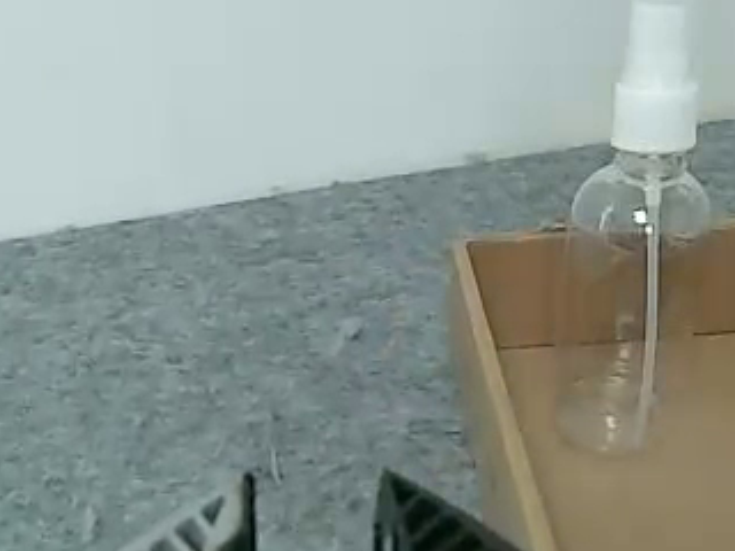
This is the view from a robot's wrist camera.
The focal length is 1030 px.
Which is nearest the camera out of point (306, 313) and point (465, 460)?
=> point (465, 460)
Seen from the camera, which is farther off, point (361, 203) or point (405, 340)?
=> point (361, 203)
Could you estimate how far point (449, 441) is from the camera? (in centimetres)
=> 43.4 centimetres
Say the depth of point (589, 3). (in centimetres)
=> 59.3 centimetres
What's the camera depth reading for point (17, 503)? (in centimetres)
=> 42.0 centimetres
